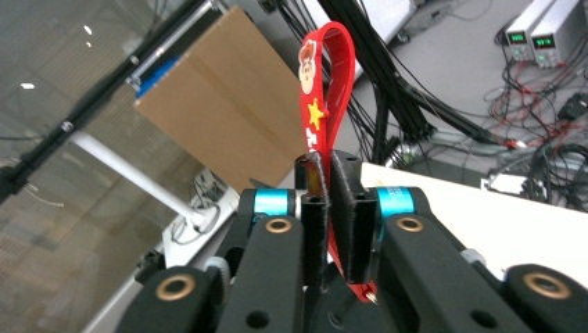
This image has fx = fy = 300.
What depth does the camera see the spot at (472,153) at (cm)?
Close to 112.4 cm.

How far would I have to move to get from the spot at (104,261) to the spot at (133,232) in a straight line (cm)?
About 28.3 cm, straight-line.

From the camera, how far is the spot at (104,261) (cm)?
Depth: 216.6 cm.

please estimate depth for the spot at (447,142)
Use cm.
Estimated at 122.7 cm.

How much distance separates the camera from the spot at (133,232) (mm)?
Estimated at 2208 mm.

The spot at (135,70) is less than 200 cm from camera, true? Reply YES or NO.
YES

